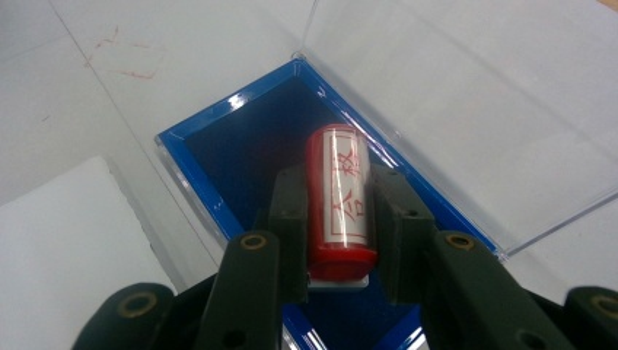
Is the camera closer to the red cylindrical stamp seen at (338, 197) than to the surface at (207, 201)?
Yes.
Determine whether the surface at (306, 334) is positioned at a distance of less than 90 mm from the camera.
No.
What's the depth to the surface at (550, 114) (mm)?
176 mm.
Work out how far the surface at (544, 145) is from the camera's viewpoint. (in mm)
167 mm.
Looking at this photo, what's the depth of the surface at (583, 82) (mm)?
186 mm.
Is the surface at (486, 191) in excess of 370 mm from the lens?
No.
